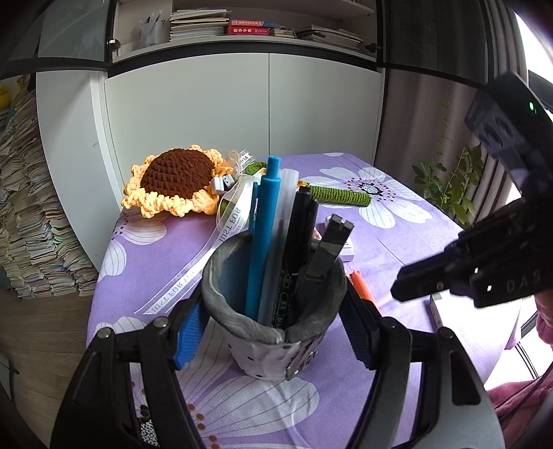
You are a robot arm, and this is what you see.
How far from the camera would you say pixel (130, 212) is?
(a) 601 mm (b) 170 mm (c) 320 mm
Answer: c
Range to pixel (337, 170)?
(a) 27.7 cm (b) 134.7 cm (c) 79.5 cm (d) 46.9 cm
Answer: d
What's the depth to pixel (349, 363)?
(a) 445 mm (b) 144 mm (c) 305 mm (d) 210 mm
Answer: b
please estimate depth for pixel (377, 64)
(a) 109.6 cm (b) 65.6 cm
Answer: b
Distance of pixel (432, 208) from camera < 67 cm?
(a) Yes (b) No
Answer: a
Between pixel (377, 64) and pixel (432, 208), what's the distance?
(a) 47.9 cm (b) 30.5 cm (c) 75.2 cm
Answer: c
